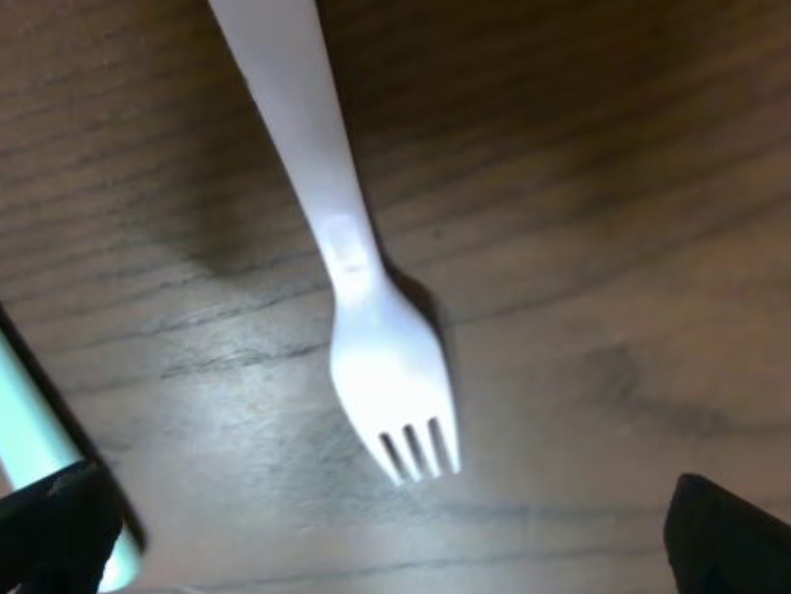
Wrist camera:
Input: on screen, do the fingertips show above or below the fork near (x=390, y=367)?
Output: The fingertips appear below the fork near (x=390, y=367) in the photo.
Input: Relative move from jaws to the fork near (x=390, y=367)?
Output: You'd move 0.2 cm right, 0.3 cm up and 4.4 cm forward.
